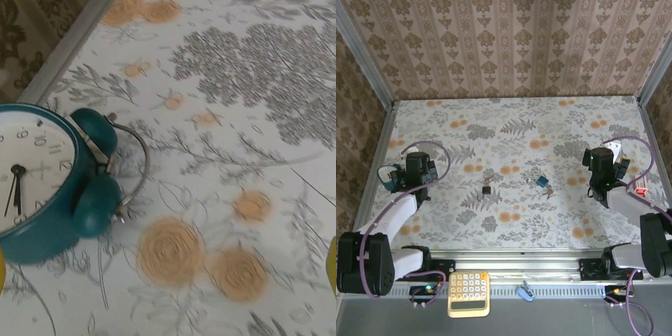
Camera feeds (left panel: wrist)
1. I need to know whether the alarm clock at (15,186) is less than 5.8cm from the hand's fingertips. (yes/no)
no
